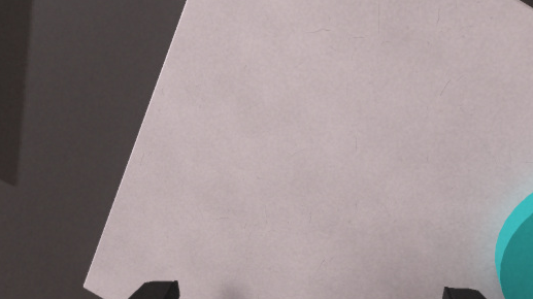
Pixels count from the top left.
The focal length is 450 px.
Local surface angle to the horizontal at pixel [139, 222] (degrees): 0
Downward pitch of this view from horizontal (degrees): 64
